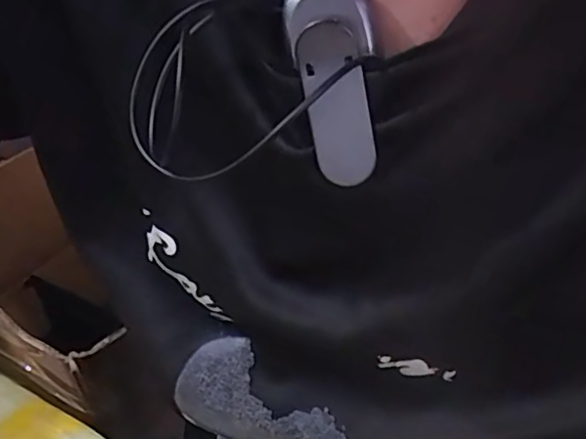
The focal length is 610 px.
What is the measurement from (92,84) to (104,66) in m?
0.01

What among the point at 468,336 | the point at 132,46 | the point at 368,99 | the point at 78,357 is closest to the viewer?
the point at 368,99

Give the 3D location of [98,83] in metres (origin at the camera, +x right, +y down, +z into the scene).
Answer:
(-0.075, -0.053, 0.237)

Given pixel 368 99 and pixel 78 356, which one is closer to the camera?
pixel 368 99

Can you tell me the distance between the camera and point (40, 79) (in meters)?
0.24

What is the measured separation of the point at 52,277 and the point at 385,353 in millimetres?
880

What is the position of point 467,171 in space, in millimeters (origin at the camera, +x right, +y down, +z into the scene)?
(50, -14, 177)

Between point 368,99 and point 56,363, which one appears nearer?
point 368,99

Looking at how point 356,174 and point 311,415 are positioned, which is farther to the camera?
point 311,415

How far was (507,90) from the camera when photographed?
16.7 cm

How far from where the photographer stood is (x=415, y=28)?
17.3 centimetres

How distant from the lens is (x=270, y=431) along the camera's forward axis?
0.25 meters

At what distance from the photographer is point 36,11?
0.23 m

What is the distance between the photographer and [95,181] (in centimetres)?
26.2

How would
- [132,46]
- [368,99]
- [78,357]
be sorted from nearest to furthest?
[368,99] → [132,46] → [78,357]

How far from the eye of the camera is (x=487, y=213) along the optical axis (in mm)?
183

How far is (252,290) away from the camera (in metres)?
0.23

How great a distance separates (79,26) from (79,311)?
2.712 feet

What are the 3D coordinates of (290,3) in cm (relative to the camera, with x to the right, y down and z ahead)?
(-0.1, -6.0, 16.9)

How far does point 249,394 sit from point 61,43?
15.7 centimetres

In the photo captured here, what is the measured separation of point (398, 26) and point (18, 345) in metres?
0.60

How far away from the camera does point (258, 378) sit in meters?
0.25

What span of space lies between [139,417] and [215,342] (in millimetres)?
513
